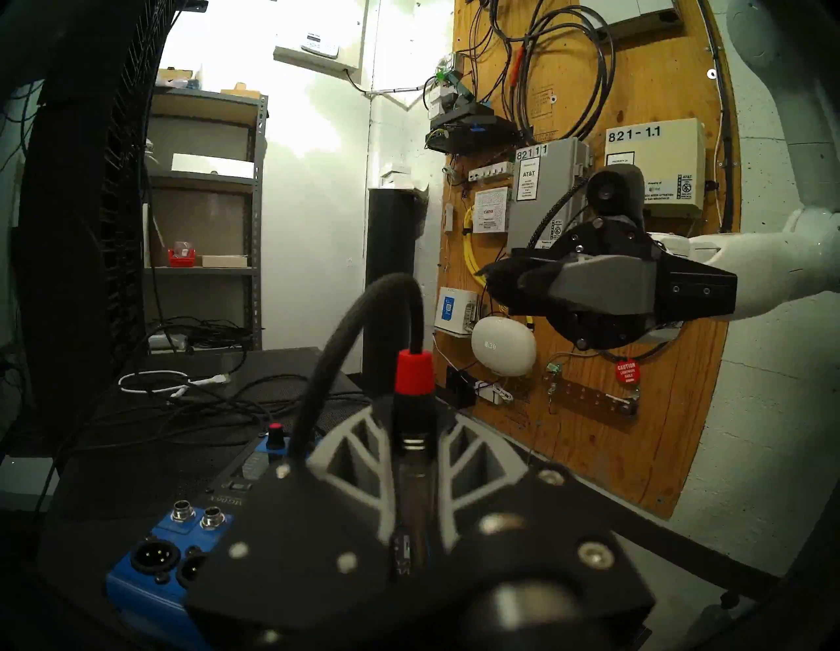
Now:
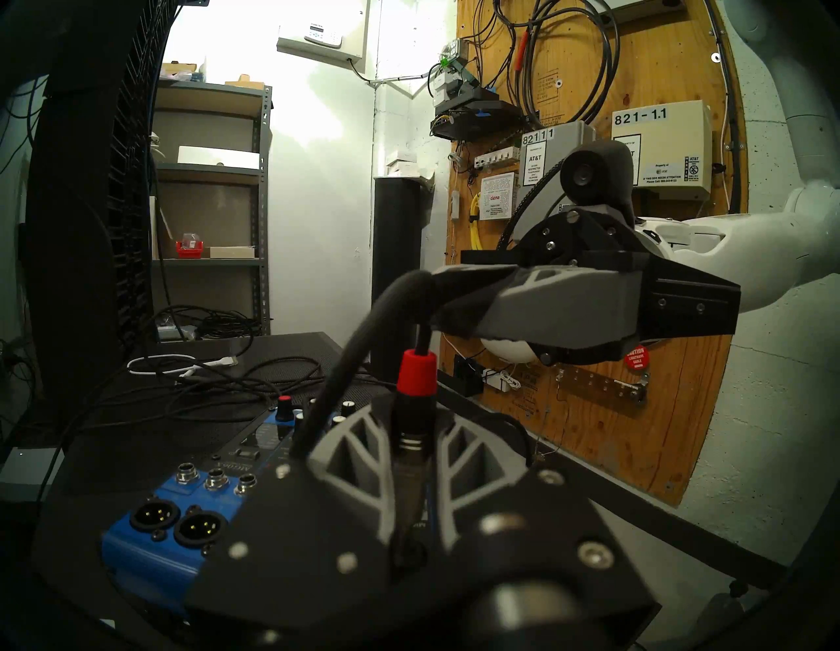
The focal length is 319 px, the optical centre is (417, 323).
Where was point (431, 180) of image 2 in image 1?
[425, 192]
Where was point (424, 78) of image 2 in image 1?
[420, 90]
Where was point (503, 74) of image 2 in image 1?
[498, 89]
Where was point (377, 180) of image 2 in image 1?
[371, 191]
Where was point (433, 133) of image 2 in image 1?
[428, 146]
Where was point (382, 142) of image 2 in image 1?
[377, 153]
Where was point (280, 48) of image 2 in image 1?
[277, 56]
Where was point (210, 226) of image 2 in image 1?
[203, 235]
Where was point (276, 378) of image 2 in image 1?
[270, 398]
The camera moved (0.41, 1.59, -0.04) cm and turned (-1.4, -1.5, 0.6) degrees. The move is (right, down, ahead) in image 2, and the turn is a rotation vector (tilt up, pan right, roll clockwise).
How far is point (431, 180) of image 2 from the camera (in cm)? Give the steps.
Match in image 1: (425, 192)
Lens distortion: small
Corrected for the turn = (425, 192) rotated by (1.4, 1.5, -0.6) degrees = (432, 183)
Disparity in y = 183 − 180 = 3 px, too small to triangulate
Depth by eye ≈ 170.3 cm
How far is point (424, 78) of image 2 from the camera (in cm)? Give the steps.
Match in image 1: (420, 90)
Lens distortion: too large to triangulate
Depth by eye ≈ 168.2 cm
